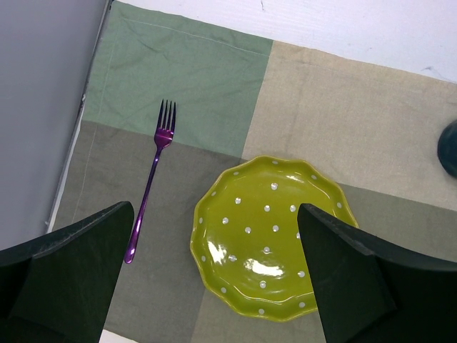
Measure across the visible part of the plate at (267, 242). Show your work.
Physical size ≈ 19.2 cm
Opposite edges: (231, 307), (304, 161)
Size in pixels = √((304 - 231)² + (307 - 161)²) = 163 px
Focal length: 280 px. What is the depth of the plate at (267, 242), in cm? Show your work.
Distance from the camera = focal length · physical size / size in pixels = 280 · 19.2 / 163 = 33.0 cm
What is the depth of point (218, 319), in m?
0.342
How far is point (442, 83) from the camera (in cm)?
33.6
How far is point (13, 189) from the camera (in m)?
0.344
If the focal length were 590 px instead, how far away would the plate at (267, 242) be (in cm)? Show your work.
Distance from the camera = focal length · physical size / size in pixels = 590 · 19.2 / 163 = 69.5 cm
